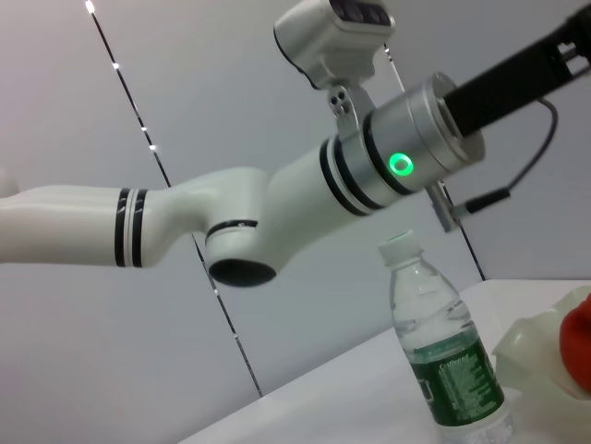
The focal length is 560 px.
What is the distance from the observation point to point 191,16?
82.2 centimetres

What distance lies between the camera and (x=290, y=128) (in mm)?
850

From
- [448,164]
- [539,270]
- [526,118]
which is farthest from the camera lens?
[539,270]

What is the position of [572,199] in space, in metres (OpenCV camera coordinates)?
(0.326, -0.029, 0.678)

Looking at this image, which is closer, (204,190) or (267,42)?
(204,190)

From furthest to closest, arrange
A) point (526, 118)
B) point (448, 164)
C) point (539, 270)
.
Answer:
1. point (539, 270)
2. point (526, 118)
3. point (448, 164)

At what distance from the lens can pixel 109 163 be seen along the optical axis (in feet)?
2.583

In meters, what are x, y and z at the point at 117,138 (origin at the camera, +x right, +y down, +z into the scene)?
(-0.259, -0.120, 0.791)

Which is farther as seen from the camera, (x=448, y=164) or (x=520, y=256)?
(x=520, y=256)

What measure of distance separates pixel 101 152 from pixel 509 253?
60.4cm

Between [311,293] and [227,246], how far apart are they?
448 mm

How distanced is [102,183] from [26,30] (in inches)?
8.99

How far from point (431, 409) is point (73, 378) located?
1.725 feet

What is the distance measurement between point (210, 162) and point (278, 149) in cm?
10.5

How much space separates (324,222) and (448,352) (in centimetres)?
13.9

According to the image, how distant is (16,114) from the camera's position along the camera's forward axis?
0.761 meters

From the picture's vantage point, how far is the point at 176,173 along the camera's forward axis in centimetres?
80.9

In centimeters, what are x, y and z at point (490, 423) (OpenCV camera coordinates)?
(14.3, 15.0, 42.6)

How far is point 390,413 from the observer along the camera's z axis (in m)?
0.576

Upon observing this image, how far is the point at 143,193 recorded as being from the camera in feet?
1.450

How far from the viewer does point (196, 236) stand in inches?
32.15

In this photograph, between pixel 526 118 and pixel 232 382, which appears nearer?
pixel 526 118

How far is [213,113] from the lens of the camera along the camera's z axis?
82.4cm
